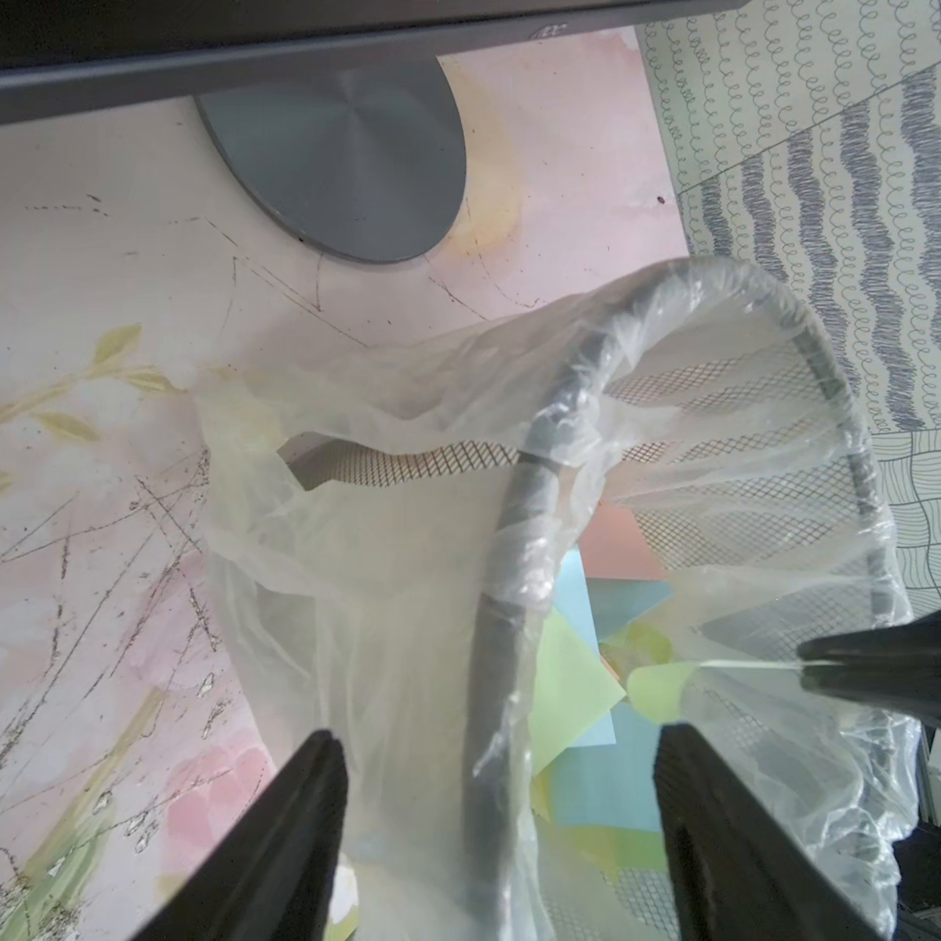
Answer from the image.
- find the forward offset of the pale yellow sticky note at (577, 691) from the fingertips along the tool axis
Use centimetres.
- 9 centimetres
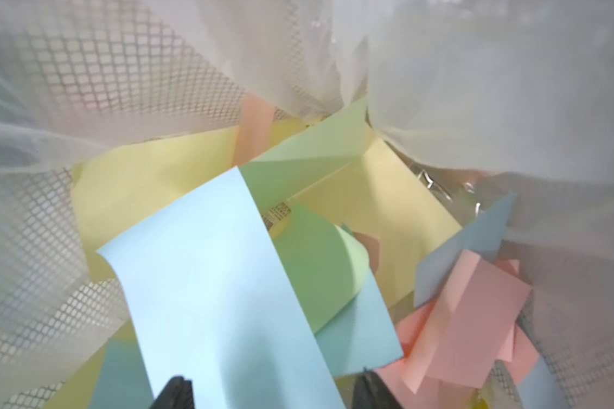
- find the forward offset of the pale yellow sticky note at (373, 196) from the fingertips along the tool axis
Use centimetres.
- 8 centimetres
